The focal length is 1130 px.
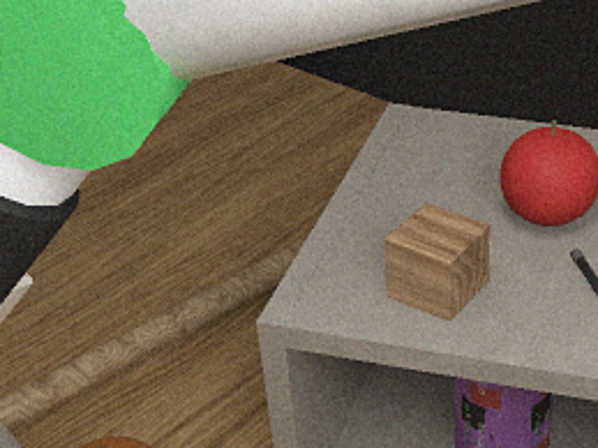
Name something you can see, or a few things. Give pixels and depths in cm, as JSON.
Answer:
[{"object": "hammer", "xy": [91, 370], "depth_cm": 88.0}, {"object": "cube", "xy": [437, 262], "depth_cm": 62.8}]

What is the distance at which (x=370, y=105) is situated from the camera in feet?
4.055

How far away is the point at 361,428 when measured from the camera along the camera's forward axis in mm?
807

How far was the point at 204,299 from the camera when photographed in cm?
93.4

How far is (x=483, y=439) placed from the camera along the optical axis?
73.3 cm

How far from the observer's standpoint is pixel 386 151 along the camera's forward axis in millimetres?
810

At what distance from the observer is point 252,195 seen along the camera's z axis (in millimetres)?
1105

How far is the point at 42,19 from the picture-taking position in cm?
37.7
